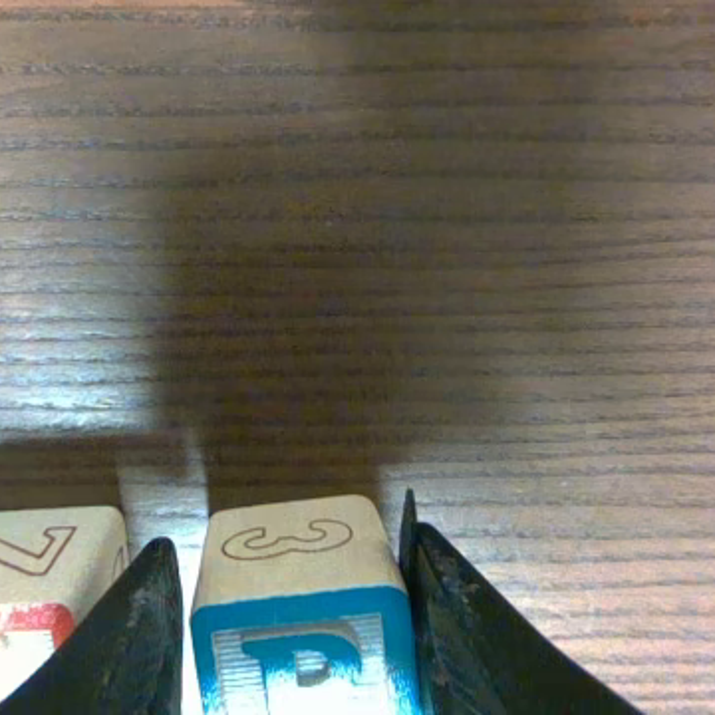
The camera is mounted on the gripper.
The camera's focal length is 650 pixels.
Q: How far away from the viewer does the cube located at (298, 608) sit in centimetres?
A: Around 8.0cm.
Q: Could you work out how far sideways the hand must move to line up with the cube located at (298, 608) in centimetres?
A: Right 0.3cm.
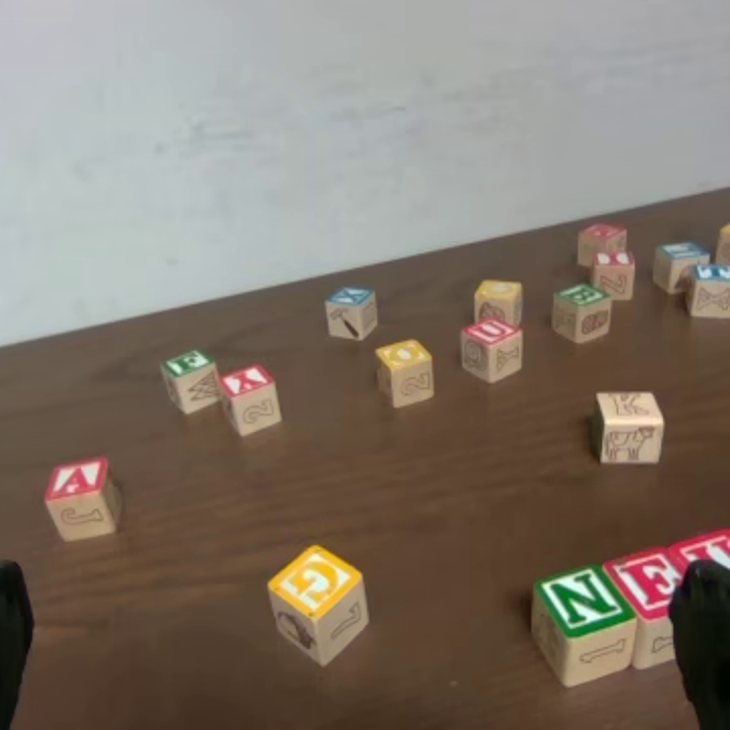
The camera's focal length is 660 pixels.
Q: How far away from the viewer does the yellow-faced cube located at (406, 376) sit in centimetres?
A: Around 42.3cm.
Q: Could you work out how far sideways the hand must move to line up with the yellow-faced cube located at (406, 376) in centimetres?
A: Right 3.9cm.
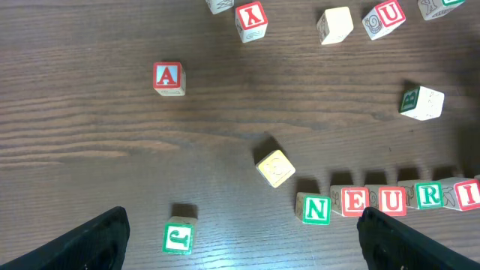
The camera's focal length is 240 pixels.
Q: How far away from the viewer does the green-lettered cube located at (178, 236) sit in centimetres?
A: Around 24.8cm.
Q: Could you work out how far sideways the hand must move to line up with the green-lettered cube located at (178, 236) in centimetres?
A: Left 6.4cm.
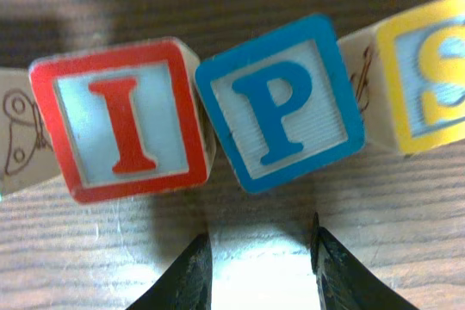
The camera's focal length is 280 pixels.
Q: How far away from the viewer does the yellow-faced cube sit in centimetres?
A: Around 5.8cm.
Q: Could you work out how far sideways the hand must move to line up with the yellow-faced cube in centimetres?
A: Right 3.8cm.
